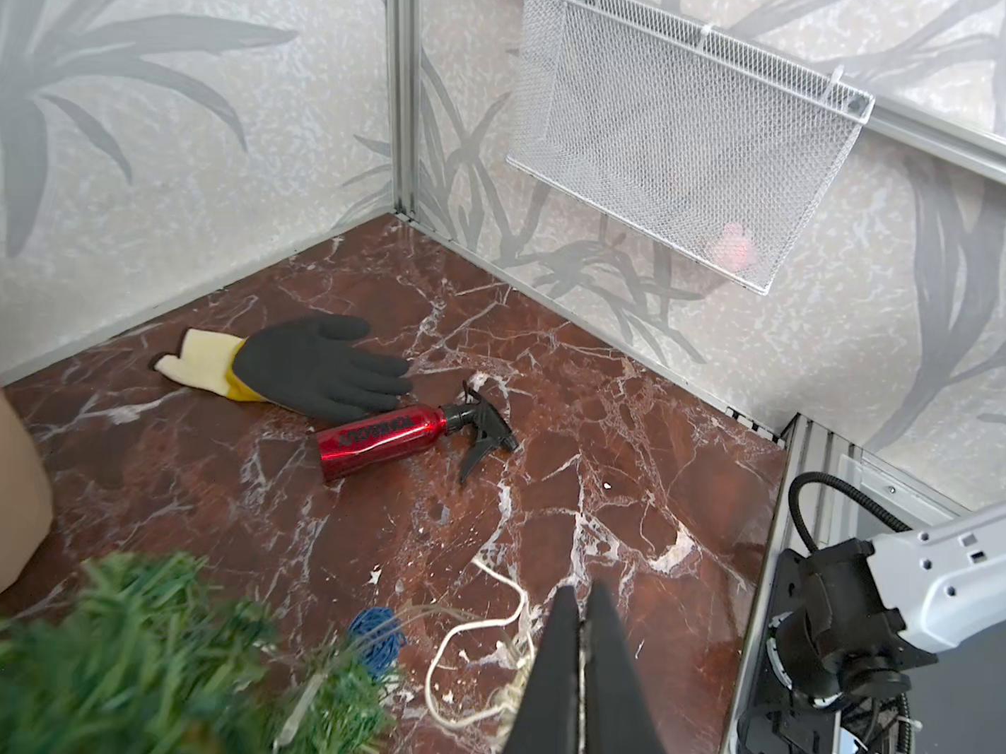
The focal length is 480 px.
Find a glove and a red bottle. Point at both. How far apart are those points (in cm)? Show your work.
Glove: at (296, 366), depth ~ 50.5 cm
Red bottle: at (395, 434), depth ~ 46.9 cm
Offset in the image plane ~ 13.4 cm
Depth offset = 50.5 - 46.9 = 3.6 cm
Straight-line distance = sqrt(offset in the image plane**2 + depth offset**2) = sqrt(13.4**2 + 3.6**2) = 13.9 cm
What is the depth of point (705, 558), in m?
0.500
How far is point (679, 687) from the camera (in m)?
0.412
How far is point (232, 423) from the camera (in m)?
0.479
